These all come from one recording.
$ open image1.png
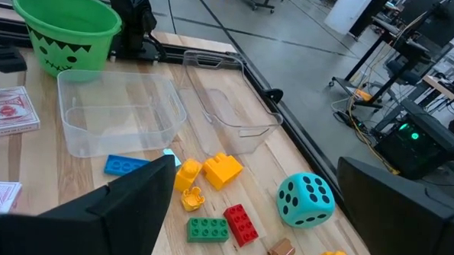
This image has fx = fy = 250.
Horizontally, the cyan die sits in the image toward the right.
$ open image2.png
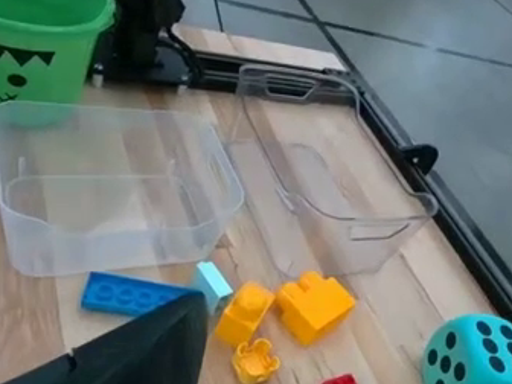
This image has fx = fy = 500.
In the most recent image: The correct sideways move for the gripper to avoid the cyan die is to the left.
